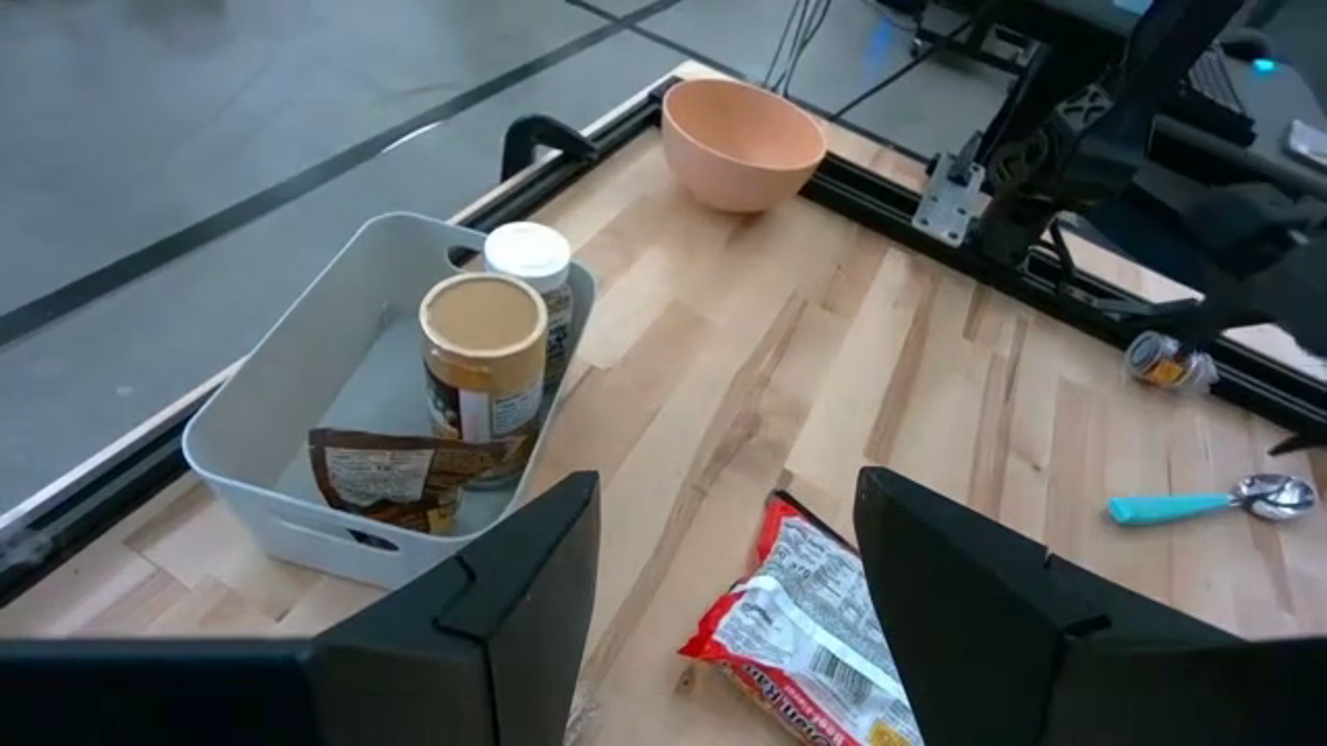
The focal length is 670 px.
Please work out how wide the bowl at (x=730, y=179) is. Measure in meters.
0.142 m
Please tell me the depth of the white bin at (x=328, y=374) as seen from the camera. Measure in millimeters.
376 mm
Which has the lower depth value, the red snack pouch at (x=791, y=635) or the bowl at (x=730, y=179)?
the red snack pouch
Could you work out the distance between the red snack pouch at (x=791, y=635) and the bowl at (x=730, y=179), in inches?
14.6 in
